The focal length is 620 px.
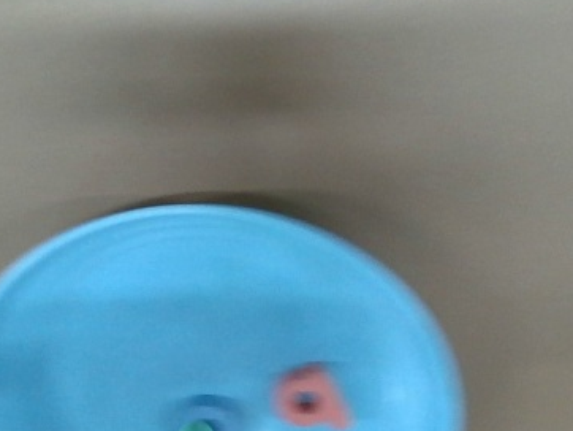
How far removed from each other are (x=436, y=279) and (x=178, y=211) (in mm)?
105

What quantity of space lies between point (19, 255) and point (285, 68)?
12.0 centimetres

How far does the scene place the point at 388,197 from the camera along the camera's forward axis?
227mm

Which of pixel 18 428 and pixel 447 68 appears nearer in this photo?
pixel 447 68

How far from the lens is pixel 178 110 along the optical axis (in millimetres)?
212

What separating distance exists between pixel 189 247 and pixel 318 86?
0.072 m

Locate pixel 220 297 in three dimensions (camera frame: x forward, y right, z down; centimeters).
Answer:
(23.0, -2.5, 3.1)

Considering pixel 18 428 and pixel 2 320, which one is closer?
pixel 2 320

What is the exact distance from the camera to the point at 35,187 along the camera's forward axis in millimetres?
218

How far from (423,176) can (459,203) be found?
0.018 metres

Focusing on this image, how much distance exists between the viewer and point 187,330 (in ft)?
0.771

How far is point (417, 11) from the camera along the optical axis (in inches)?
8.13

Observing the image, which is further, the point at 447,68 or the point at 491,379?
the point at 491,379

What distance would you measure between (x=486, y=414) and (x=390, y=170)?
0.119 m

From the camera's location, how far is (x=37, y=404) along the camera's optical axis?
23.9 centimetres

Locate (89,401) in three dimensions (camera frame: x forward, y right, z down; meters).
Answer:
(0.244, -0.082, 0.077)

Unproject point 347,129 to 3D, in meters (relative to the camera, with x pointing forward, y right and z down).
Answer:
(0.218, 0.021, -0.029)

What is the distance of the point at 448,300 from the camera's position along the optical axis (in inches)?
9.55

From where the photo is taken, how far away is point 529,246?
9.32 inches

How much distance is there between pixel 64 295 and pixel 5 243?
3.0cm

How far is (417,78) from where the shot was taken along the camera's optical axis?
214 millimetres
